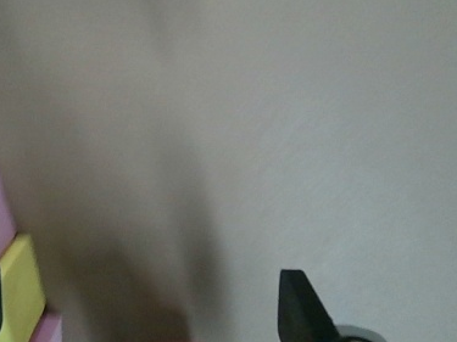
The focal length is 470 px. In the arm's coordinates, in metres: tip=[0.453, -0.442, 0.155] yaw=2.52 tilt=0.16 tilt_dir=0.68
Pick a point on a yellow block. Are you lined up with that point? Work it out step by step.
Yellow block: pixel (22, 286)
Going straight down, the gripper lands at: (165, 149)
Offset right in the picture ≈ -0.099 m
Offset up in the picture ≈ -0.089 m
Picture right, in the arm's axes = (cos(yaw), sin(yaw)) = (cos(2.52), sin(2.52)) = (-0.813, 0.582)
Picture up, in the arm's axes = (-sin(yaw), cos(yaw)) = (-0.582, -0.813)
Move = offset right × picture right + offset up × picture up = -0.099 × (-0.813, 0.582) + (-0.089) × (-0.582, -0.813) = (0.132, 0.015) m
Target = tip + move = (0.453, -0.442) + (0.132, 0.015) = (0.585, -0.427) m
Distance to move = √(0.132² + 0.015²) = 0.133 m
Lined up (within 0.02 m)? 0.133 ≥ 0.02, so no
